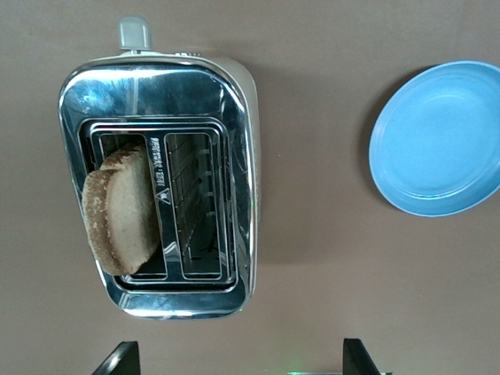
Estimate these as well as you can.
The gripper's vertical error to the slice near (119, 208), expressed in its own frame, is six centimetres up.
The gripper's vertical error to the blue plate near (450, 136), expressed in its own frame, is fourteen centimetres up.
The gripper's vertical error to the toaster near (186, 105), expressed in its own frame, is fourteen centimetres up.
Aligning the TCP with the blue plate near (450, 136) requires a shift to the right.
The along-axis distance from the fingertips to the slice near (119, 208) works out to eleven centimetres.
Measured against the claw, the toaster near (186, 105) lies left.
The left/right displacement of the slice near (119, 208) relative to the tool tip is ten centimetres left.
